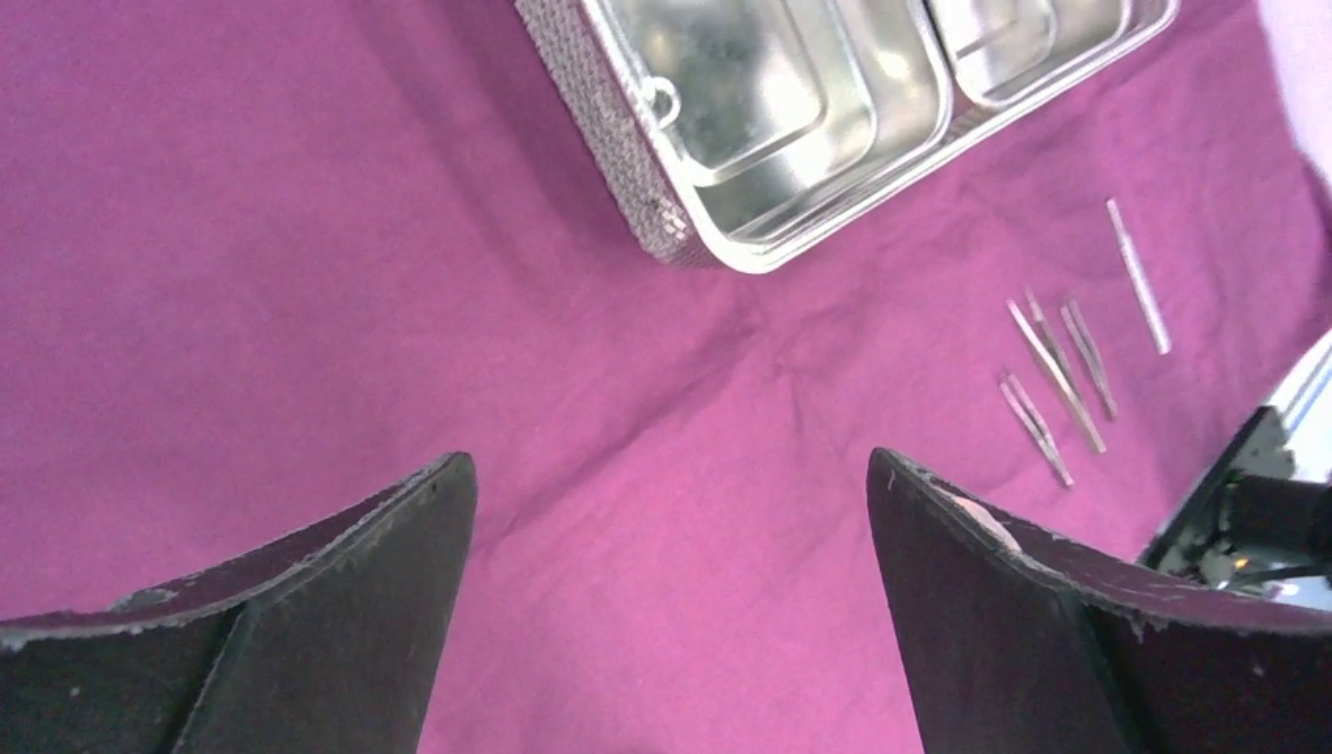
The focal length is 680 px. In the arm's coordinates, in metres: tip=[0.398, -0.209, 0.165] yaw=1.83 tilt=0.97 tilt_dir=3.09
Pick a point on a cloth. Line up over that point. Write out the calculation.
Cloth: pixel (330, 283)
Spot straight below the gripper: (522, 431)
Error right in the picture ≈ -0.072 m
Error up in the picture ≈ 0.057 m
Picture right, in the arm's axes = (cos(yaw), sin(yaw)) = (cos(1.83), sin(1.83)) = (-0.256, 0.967)
Picture up, in the arm's axes = (-sin(yaw), cos(yaw)) = (-0.967, -0.256)
Move = error right × picture right + error up × picture up = -0.072 × (-0.256, 0.967) + 0.057 × (-0.967, -0.256) = (-0.037, -0.084) m
Goal = tip + move = (0.398, -0.209) + (-0.037, -0.084) = (0.361, -0.293) m
Length of the move = √((-0.037)² + (-0.084)²) = 0.092 m
Lined up to begin with (within 0.02 m)? 0.092 ≥ 0.02, so no
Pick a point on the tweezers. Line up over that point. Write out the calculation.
Tweezers: pixel (1020, 401)
Spot straight below the gripper: (522, 431)
Error right in the picture ≈ 0.310 m
Error up in the picture ≈ 0.010 m
Picture right, in the arm's axes = (cos(yaw), sin(yaw)) = (cos(1.83), sin(1.83)) = (-0.256, 0.967)
Picture up, in the arm's axes = (-sin(yaw), cos(yaw)) = (-0.967, -0.256)
Move = error right × picture right + error up × picture up = 0.310 × (-0.256, 0.967) + 0.010 × (-0.967, -0.256) = (-0.089, 0.297) m
Goal = tip + move = (0.398, -0.209) + (-0.089, 0.297) = (0.309, 0.088) m
Length of the move = √((-0.089)² + 0.297²) = 0.310 m
Lined up to begin with (within 0.02 m)? 0.310 ≥ 0.02, so no
